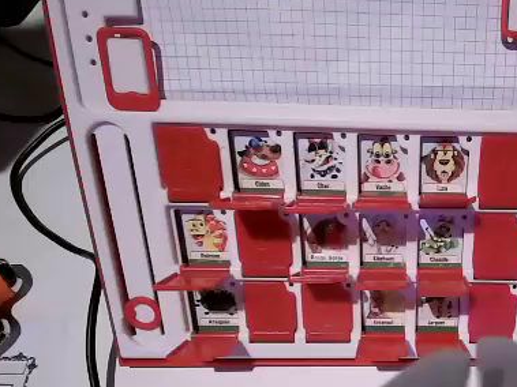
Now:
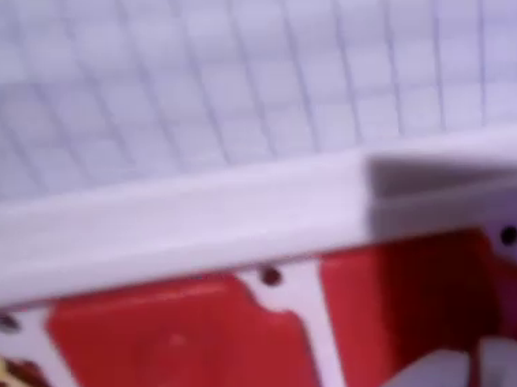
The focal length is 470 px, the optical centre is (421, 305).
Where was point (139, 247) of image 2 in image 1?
[508, 125]
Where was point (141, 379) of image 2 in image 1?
[492, 161]
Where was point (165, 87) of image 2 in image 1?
out of view
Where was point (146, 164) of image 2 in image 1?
[514, 107]
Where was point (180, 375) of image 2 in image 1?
[501, 162]
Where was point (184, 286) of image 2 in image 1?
[512, 138]
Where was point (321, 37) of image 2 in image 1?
out of view
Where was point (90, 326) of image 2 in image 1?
[489, 143]
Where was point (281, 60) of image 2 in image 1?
out of view
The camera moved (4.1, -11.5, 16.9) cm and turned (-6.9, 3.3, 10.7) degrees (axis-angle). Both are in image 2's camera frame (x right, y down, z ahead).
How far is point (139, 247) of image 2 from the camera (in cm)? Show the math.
Same point in image 1: (508, 125)
Lens distortion: small
With the camera's turn undone = (508, 125) rotated by (6.9, -3.3, -10.7) degrees = (443, 47)
Disparity in x = 443 - 139 = 304 px
Pixels from centre = 443 - 421 = 22 px
Depth = (focal length * move right - pixels from centre * move ahead) / disparity = (470 * 4.1 - 22 * 16.9) / 304 = (1927 - 371.8) / 304 = 1555.2 / 304 = 5.1 cm
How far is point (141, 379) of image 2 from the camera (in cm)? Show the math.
Same point in image 1: (492, 161)
Lens distortion: small
With the camera's turn undone = (492, 161) rotated by (6.9, -3.3, -10.7) degrees = (433, 89)
Disparity in x = 433 - 141 = 292 px
Pixels from centre = 433 - 421 = 12 px
Depth = (focal length * move right - pixels from centre * move ahead) / disparity = (470 * 4.1 - 12 * 16.9) / 292 = (1927 - 202.8) / 292 = 1724.2 / 292 = 5.9 cm
